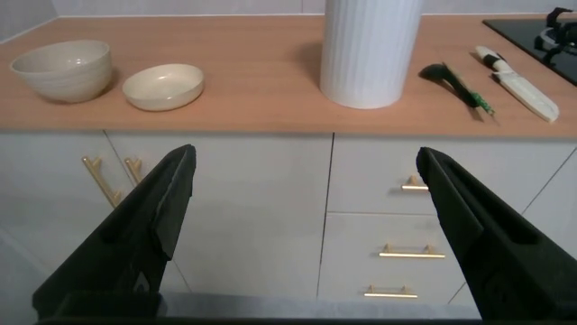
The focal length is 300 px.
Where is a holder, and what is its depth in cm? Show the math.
Pixel: (370, 50)
Edge pixels: (322, 49), (411, 56)
Size in the image = sqrt((411 - 322)**2 + (56 - 49)**2) = 89 px
Actual size ~ 12.7 cm
Depth = focal length * actual size / size in the image = 300 * 12.7 / 89 = 42.8 cm
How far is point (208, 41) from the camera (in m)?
0.684
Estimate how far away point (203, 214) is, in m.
0.622
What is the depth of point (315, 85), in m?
0.508
